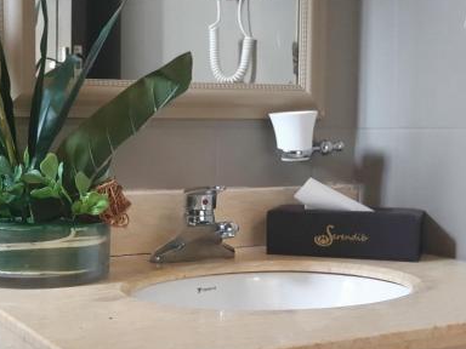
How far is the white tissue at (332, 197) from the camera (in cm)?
133.6
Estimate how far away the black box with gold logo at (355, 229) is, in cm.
128.0
